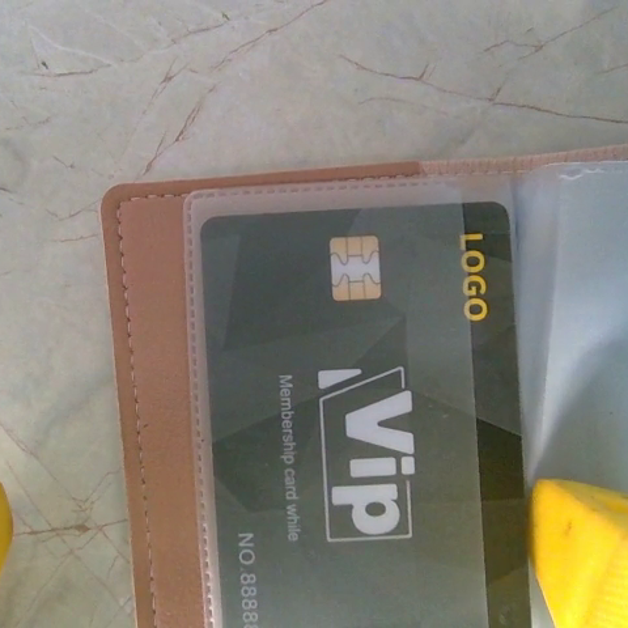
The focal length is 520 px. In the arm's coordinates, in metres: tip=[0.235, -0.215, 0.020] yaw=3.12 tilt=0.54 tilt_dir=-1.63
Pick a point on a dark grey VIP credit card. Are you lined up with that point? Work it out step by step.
Dark grey VIP credit card: at (368, 497)
Going straight down, the gripper lands at: (267, 509)
Gap right in the image: about 0.018 m
Gap up in the image: about 0.003 m
Image right, in the arm's axes = (cos(yaw), sin(yaw)) = (cos(3.12), sin(3.12)) = (-1.000, 0.022)
Image up, in the arm's axes = (-sin(yaw), cos(yaw)) = (-0.022, -1.000)
Move = gap right * image right + gap up * image up = 0.018 * (-1.000, 0.022) + 0.003 * (-0.022, -1.000) = (-0.018, -0.003) m
Goal = tip + move = (0.235, -0.215) + (-0.018, -0.003) = (0.217, -0.218) m
Length of the move = sqrt((-0.018)^2 + (-0.003)^2) = 0.018 m
Lined up (within 0.02 m)? 0.018 < 0.02, so yes
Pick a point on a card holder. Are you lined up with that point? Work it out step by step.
Card holder: at (141, 212)
Going straight down, the gripper lands at: (267, 509)
Gap right in the image: about -0.023 m
Gap up in the image: about 0.056 m
Image right, in the arm's axes = (cos(yaw), sin(yaw)) = (cos(3.12), sin(3.12)) = (-1.000, 0.022)
Image up, in the arm's axes = (-sin(yaw), cos(yaw)) = (-0.022, -1.000)
Move = gap right * image right + gap up * image up = -0.023 * (-1.000, 0.022) + 0.056 * (-0.022, -1.000) = (0.022, -0.057) m
Goal = tip + move = (0.235, -0.215) + (0.022, -0.057) = (0.257, -0.272) m
Length of the move = sqrt(0.022^2 + (-0.057)^2) = 0.061 m
Lined up (within 0.02 m)? 0.061 >= 0.02, so no
